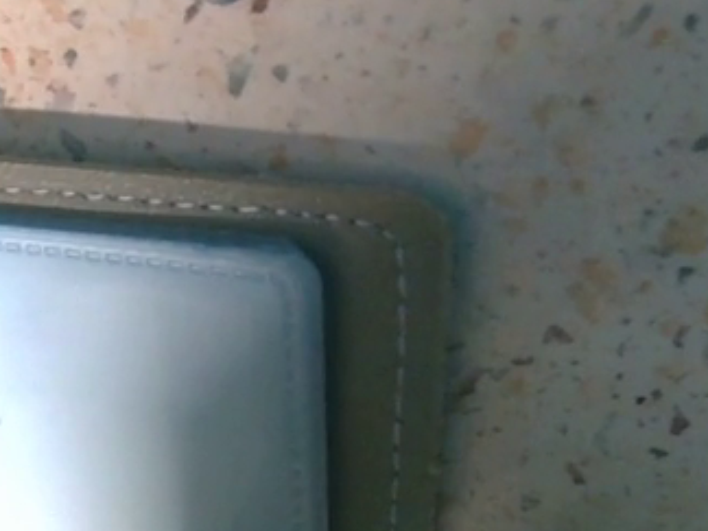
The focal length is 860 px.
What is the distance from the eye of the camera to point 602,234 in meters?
0.074

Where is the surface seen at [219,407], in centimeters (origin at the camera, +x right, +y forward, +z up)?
(-1.3, 8.3, -1.4)

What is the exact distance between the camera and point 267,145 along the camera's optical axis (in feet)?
0.266

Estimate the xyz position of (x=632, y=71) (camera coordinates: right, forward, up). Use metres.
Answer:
(0.022, 0.070, 0.016)

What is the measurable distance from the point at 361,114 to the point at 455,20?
0.011 meters

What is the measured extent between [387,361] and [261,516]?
21 mm

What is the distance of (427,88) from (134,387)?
4.1cm

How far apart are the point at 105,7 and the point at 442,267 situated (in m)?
0.040

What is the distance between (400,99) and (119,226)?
0.029 meters

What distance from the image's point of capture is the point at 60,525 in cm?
9.3

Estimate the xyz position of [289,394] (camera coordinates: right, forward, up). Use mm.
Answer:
(-6, 81, -12)

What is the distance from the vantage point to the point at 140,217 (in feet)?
0.274

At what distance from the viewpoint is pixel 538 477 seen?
0.269 ft

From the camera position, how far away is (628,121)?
71mm

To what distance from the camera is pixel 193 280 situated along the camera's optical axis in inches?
3.16

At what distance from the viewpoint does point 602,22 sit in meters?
0.070

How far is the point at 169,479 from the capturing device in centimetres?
8.7
